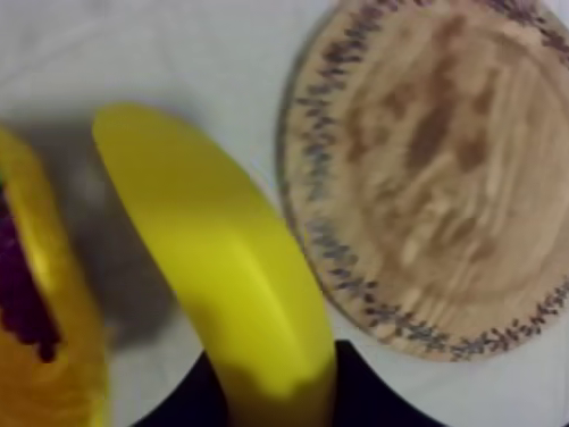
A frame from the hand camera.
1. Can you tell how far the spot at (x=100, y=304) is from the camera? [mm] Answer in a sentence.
Measured from the camera, the spot at (x=100, y=304) is 315 mm away.
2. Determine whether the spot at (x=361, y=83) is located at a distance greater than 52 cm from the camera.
No.
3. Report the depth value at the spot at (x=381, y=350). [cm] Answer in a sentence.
From the viewpoint of this photo, the spot at (x=381, y=350) is 34 cm away.
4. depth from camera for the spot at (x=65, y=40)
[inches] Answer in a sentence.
Measured from the camera, the spot at (x=65, y=40) is 11 in away.
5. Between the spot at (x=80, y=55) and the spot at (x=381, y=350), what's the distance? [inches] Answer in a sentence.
Measured point to point, the spot at (x=80, y=55) and the spot at (x=381, y=350) are 13 in apart.
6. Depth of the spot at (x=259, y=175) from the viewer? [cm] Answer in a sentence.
The spot at (x=259, y=175) has a depth from the camera of 31 cm.
